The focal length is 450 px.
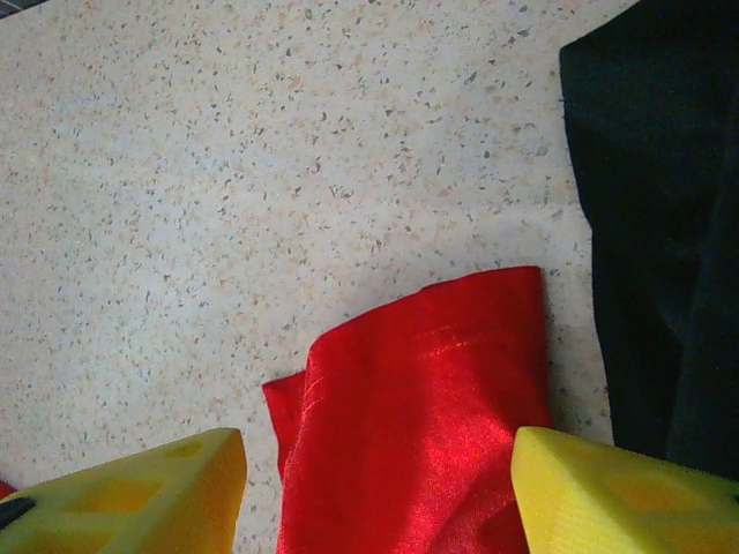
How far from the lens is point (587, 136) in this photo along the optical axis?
12.7 cm

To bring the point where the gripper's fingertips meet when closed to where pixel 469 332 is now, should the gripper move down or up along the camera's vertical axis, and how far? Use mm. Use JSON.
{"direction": "up", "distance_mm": 19}

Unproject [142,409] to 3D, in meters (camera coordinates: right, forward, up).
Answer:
(-0.123, 0.242, -0.069)

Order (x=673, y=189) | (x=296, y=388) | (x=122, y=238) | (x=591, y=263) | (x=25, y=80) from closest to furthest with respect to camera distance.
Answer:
(x=673, y=189), (x=591, y=263), (x=296, y=388), (x=122, y=238), (x=25, y=80)

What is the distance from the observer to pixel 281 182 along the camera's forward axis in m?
0.20

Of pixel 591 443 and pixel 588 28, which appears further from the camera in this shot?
pixel 588 28

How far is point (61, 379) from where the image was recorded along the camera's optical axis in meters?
0.28

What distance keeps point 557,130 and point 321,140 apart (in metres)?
0.09

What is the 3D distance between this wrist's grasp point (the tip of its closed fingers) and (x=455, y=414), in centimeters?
5.2

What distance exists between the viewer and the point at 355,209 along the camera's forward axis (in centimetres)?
17.8

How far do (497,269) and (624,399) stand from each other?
0.177 feet

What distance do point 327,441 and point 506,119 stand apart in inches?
4.94

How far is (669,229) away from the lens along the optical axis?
0.11 metres

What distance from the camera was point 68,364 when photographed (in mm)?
276

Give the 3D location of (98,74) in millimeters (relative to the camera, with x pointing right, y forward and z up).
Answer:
(-157, 258, 120)

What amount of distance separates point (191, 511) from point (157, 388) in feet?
0.62

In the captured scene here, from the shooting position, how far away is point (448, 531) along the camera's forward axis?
13.7cm

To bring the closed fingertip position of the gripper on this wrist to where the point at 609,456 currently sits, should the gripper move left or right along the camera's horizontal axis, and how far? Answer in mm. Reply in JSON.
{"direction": "right", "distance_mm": 38}

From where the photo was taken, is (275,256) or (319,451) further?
(275,256)

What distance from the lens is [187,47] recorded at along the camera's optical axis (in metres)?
0.22

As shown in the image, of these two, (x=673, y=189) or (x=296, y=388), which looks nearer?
(x=673, y=189)

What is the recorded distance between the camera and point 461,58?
0.514ft

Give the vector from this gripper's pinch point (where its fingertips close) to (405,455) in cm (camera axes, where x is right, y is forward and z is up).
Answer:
(1.0, 5.8, -2.4)

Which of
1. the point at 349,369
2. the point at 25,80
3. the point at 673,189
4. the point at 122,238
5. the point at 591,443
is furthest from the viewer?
the point at 25,80

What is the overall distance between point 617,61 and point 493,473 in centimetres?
11.9

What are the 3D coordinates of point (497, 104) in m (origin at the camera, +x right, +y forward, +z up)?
(0.042, 0.151, 0.059)

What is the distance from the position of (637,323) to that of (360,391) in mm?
87
